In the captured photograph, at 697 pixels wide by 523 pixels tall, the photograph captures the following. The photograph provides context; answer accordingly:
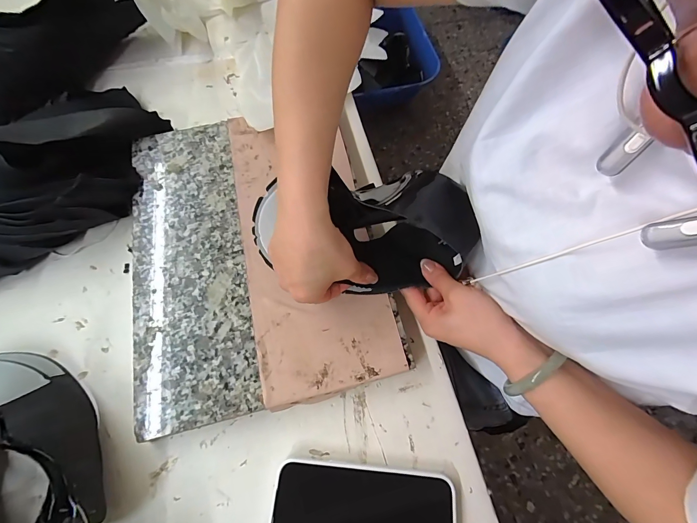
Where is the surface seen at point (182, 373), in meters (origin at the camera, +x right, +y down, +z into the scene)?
(-0.168, 0.113, 0.338)

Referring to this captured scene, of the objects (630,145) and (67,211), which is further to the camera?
(67,211)

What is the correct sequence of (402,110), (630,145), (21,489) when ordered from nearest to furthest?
(630,145)
(21,489)
(402,110)

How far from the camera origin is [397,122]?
143.7 cm

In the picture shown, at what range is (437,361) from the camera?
0.362 metres

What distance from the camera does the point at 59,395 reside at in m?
0.333

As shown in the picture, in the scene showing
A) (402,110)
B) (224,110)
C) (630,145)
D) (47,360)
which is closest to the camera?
(630,145)

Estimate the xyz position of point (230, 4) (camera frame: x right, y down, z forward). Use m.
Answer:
(-0.200, -0.435, 0.565)

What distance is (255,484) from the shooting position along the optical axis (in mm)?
321

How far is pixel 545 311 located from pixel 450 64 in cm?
162.8

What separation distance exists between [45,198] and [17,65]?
238 millimetres

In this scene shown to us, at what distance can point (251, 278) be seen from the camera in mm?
373

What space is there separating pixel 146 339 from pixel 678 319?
42.8 cm

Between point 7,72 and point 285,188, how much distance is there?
1.532 feet

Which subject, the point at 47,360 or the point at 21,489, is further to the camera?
the point at 47,360

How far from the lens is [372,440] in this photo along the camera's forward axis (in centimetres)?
33.5

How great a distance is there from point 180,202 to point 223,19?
388 millimetres

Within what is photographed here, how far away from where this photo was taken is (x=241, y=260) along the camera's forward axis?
1.261ft

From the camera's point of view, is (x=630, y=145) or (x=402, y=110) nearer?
(x=630, y=145)

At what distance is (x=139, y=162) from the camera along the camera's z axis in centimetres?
43.9

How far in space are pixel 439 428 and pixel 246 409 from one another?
193 mm

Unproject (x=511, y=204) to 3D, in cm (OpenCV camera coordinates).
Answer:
(12.1, -4.2, 24.8)

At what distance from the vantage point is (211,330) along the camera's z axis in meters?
0.354
